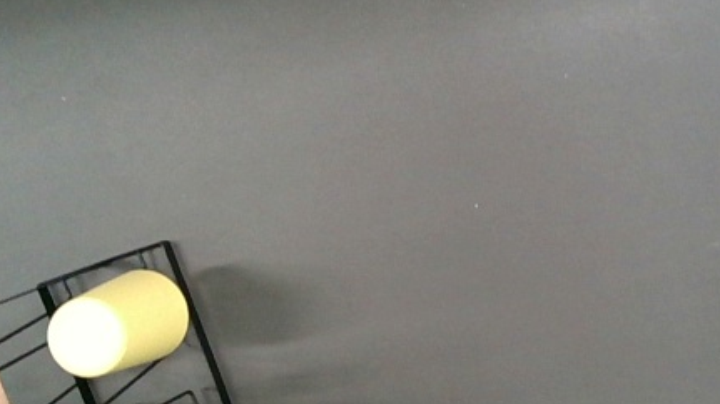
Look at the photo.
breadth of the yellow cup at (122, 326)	65 mm
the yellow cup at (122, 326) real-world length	102 mm
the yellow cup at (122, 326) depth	462 mm
